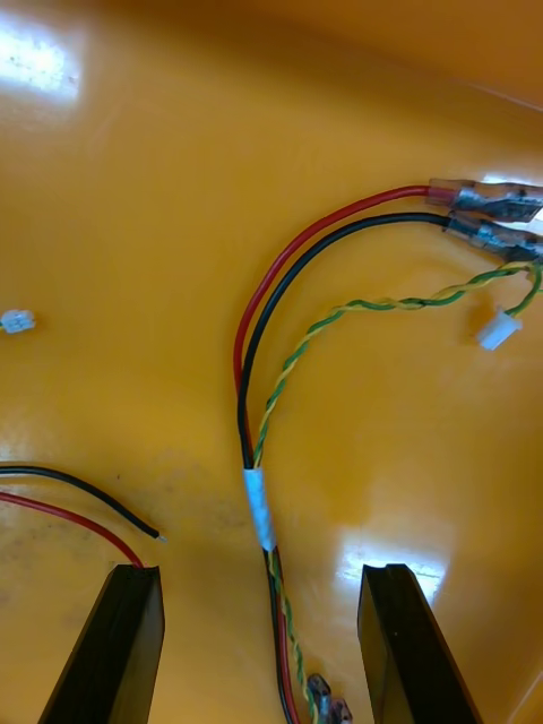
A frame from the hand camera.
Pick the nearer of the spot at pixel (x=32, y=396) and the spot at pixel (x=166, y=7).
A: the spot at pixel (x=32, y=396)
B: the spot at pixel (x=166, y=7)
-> B
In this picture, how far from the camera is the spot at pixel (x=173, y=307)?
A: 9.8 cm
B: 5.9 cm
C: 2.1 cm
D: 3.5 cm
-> A
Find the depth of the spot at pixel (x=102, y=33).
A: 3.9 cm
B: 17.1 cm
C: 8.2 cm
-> C
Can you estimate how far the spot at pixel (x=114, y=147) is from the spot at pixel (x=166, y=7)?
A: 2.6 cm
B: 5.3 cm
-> A
